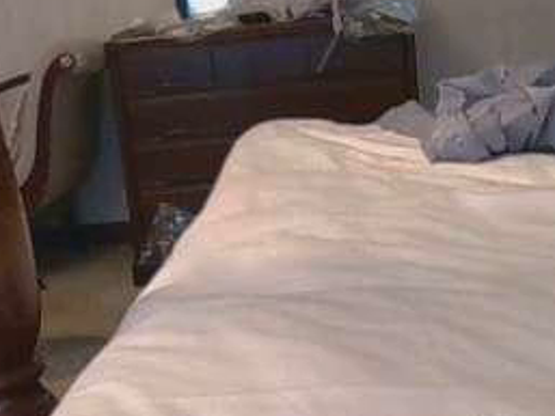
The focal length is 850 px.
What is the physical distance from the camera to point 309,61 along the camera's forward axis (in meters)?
3.218

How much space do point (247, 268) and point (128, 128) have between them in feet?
8.618

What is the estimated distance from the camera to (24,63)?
12.223 ft

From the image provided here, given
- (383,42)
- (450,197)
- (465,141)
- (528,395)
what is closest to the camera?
(528,395)

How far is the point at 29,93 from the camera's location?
9.959 ft

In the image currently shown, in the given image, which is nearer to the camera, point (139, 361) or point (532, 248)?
point (139, 361)

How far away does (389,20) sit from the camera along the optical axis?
10.386 ft

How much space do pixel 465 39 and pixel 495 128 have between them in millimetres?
2595

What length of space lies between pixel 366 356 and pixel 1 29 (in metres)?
3.546

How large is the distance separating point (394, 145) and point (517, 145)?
0.798ft

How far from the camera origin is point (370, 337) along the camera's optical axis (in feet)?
1.741

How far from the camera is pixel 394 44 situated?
3.195m

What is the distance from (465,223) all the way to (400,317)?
27.8 centimetres

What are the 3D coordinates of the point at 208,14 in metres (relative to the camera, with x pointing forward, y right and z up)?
(3.586, -0.290, 0.806)

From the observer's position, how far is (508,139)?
1.216 meters

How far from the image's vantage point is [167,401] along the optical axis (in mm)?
456

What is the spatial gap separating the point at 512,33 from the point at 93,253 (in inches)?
79.24

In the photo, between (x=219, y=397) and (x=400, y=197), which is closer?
(x=219, y=397)

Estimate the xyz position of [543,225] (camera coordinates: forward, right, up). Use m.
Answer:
(0.792, 0.244, -0.017)

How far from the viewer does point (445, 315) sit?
1.859ft

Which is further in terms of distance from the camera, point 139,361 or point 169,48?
point 169,48

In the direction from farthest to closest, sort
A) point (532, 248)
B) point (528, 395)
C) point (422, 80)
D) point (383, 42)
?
point (422, 80) → point (383, 42) → point (532, 248) → point (528, 395)

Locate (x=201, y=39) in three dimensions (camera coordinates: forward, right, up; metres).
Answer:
(3.208, -0.283, 0.626)
